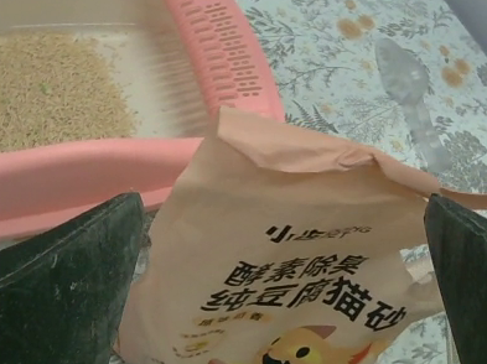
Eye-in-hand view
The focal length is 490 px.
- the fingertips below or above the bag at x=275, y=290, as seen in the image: above
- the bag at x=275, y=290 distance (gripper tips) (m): 0.16
